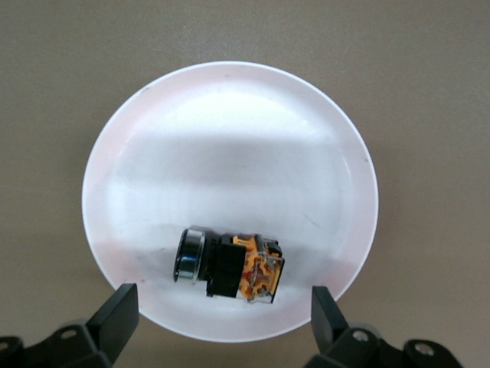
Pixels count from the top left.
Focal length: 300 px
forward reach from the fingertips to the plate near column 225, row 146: 3.9 cm
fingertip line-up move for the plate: 0.3 cm to the left, then 8.1 cm up
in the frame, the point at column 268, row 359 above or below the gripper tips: below
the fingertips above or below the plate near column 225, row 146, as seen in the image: below
